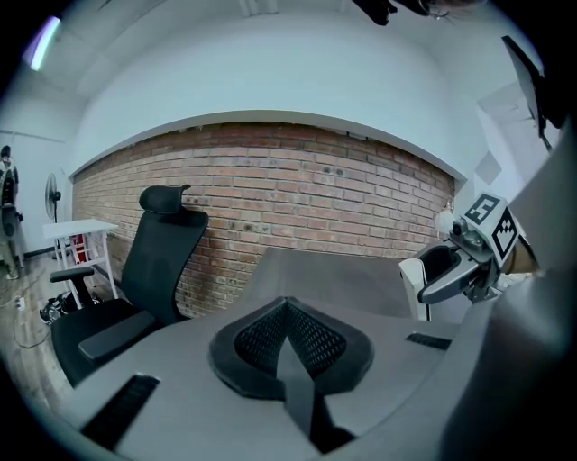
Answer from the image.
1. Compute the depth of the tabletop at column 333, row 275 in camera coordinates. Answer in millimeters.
442 millimeters
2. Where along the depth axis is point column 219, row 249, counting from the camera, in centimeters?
74.3 centimeters
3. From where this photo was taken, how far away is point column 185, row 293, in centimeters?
80.9 centimeters
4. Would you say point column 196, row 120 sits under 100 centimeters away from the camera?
yes
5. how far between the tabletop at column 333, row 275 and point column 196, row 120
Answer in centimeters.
100.5 centimeters
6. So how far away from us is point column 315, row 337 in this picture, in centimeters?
7.2 centimeters
